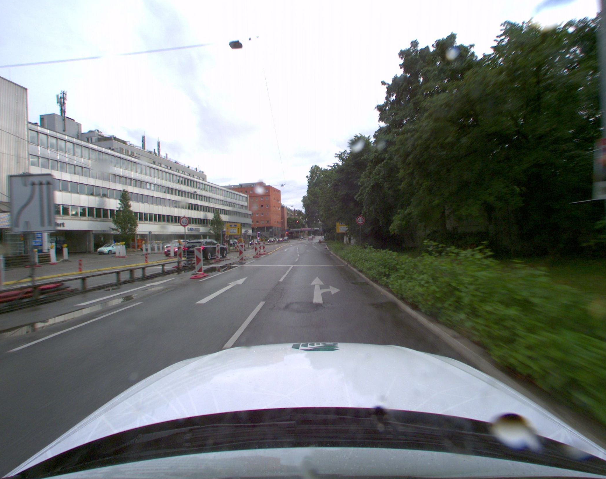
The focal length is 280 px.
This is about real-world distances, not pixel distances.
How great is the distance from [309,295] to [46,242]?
31.4 metres

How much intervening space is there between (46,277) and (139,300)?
398 inches

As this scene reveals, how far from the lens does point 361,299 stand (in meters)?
7.08

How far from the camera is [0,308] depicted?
7420mm

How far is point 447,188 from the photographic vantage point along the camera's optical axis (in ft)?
27.9

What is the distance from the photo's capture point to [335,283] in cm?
989

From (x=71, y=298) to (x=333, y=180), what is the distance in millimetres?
21566

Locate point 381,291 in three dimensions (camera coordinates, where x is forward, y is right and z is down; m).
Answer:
(8.12, 2.30, 1.47)

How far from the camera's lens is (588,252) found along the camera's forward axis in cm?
977

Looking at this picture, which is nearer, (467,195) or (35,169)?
(467,195)

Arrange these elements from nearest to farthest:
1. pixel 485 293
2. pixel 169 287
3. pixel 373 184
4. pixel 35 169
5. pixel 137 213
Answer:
pixel 485 293 < pixel 169 287 < pixel 373 184 < pixel 35 169 < pixel 137 213

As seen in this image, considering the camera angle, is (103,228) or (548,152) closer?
(548,152)

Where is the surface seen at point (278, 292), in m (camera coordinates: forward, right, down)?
(8.24, -0.69, 1.52)

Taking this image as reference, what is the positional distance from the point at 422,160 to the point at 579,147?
6719mm

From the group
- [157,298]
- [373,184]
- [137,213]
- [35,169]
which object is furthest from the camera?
[137,213]

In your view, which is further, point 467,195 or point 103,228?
point 103,228

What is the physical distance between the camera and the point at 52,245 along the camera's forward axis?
24.0m

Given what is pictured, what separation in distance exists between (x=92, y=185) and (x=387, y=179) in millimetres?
49593

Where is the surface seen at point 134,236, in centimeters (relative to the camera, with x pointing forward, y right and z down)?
(4910, -2854, -46)

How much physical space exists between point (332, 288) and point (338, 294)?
990mm

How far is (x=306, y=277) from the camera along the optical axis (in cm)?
1131

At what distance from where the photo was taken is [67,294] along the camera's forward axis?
8535mm

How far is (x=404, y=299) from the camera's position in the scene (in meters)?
6.51
